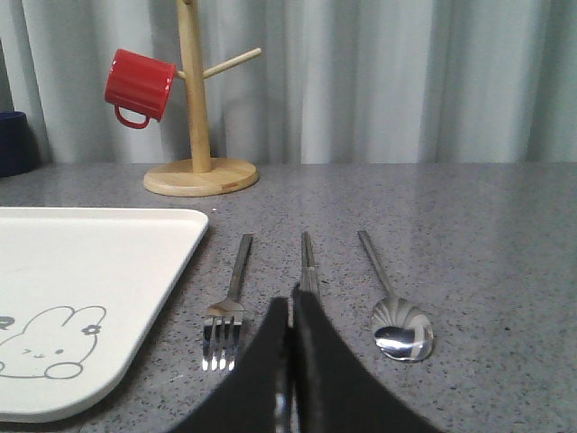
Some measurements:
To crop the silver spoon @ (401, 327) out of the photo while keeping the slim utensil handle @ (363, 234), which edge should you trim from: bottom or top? bottom
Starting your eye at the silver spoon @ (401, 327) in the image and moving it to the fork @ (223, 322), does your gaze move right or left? left
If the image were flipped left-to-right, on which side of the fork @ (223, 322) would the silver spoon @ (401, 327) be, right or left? left
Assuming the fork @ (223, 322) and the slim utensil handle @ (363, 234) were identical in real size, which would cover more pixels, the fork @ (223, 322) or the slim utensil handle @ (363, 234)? the fork
